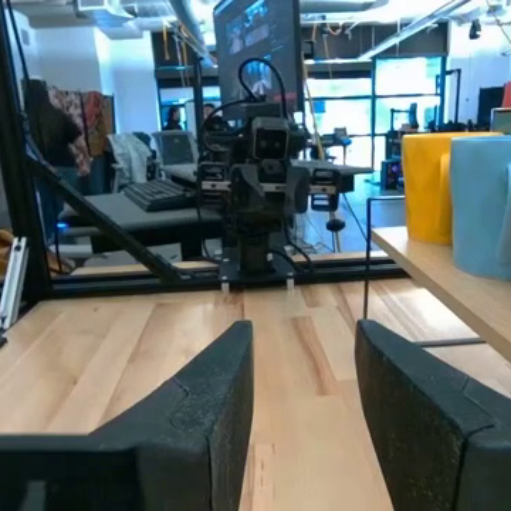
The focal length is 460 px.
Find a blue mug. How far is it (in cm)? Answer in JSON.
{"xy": [498, 162], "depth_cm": 29.7}
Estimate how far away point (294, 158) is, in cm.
61.8
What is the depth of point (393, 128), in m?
5.281
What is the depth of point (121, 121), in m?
5.421
